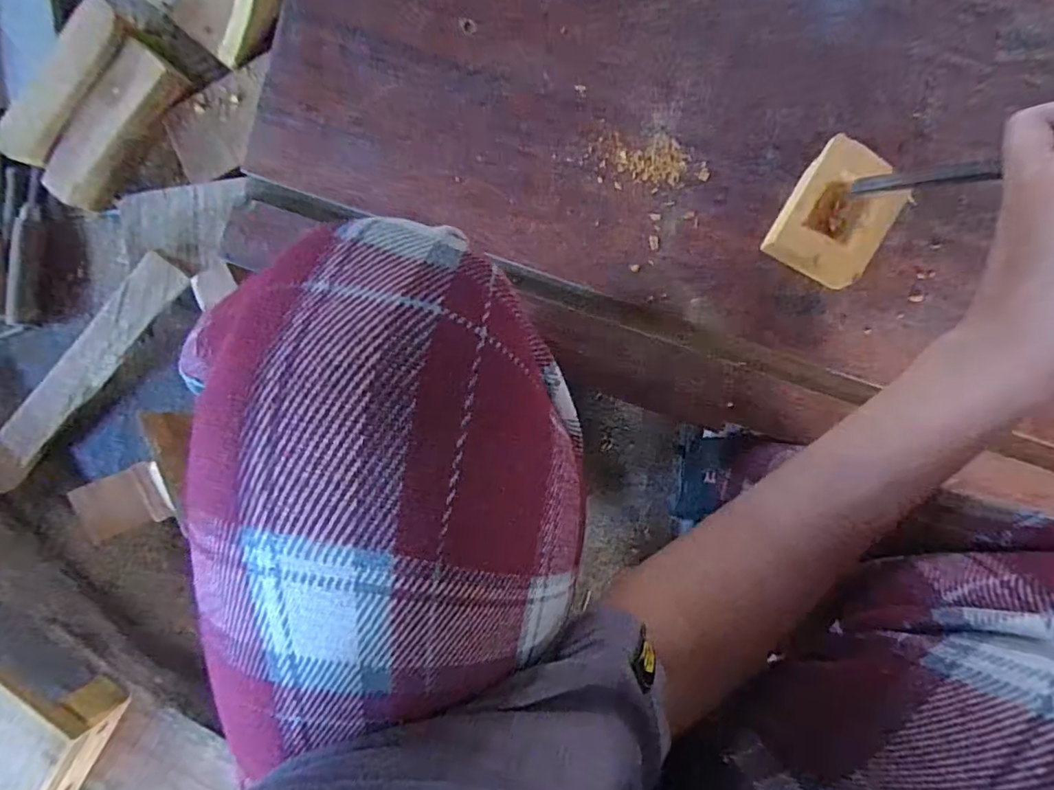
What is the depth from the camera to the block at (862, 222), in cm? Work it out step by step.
Edges: (877, 154), (800, 274)
Physical span across the line of sight ≈ 10.2 cm
Span in the image = √((877 - 800)² + (274 - 154)²) = 143 px
Focal length ≈ 540 px
Distance = focal length · physical span / span in the image = 540 · 10.2 / 143 = 38.5 cm
